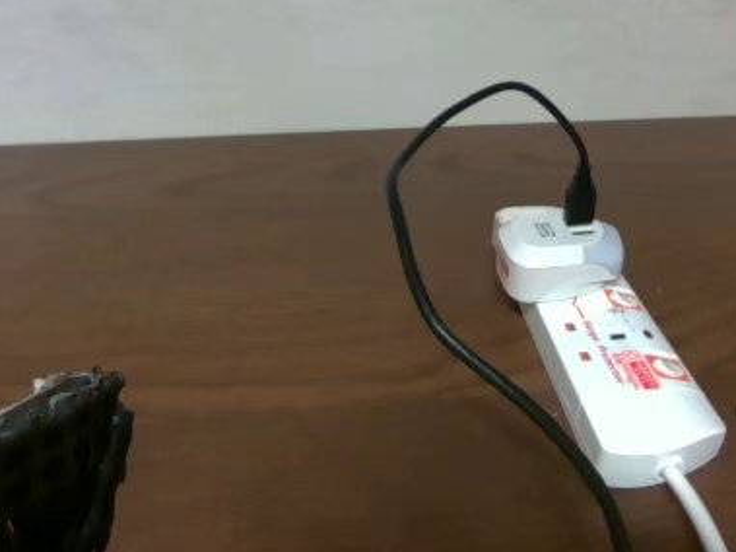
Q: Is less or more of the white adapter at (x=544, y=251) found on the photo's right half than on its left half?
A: More
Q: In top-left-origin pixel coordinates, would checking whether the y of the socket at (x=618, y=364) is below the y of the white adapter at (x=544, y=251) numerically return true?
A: No
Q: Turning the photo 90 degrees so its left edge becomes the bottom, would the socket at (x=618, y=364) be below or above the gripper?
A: Above
